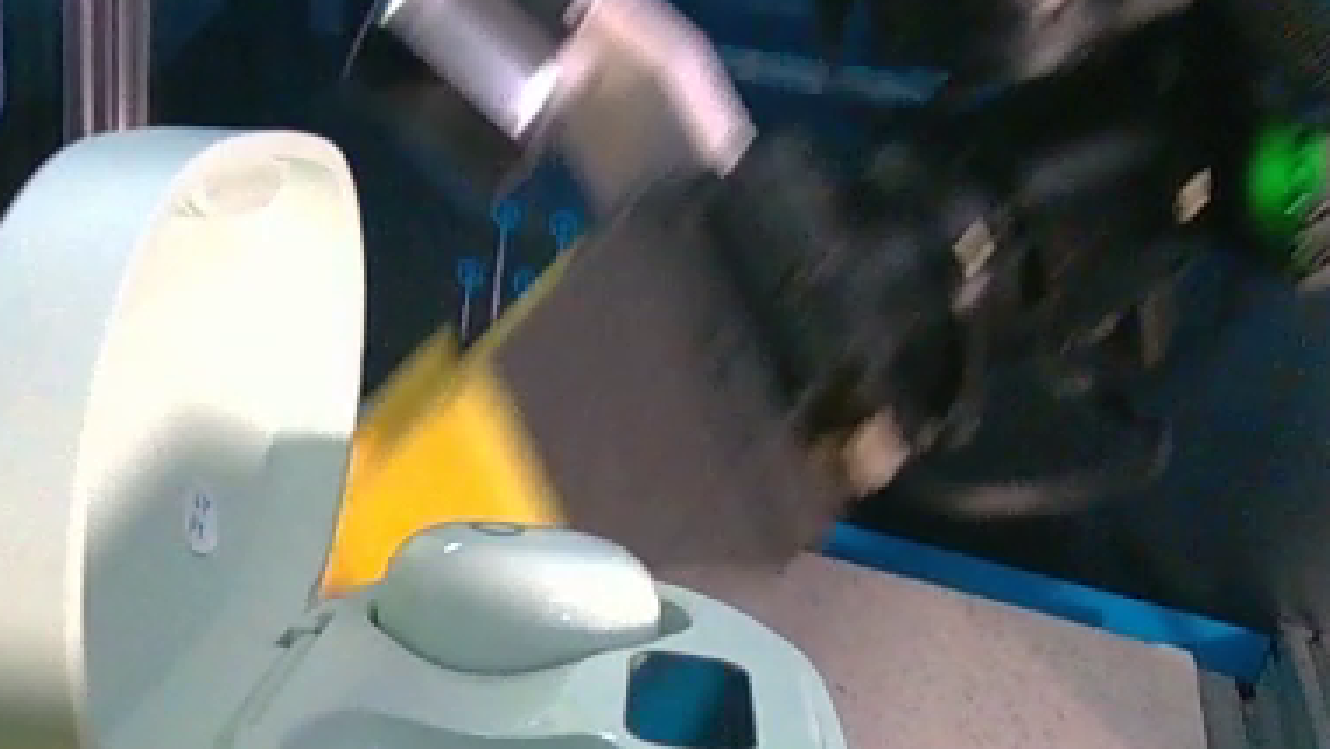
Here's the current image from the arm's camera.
<question>Quick question, how long is the pale earbud?</question>
<answer>0.7 inches</answer>
<question>How far is the lid from where the picture was taken?</question>
<answer>3.4 inches</answer>
<question>please estimate depth for the pale earbud</question>
<answer>3.3 inches</answer>
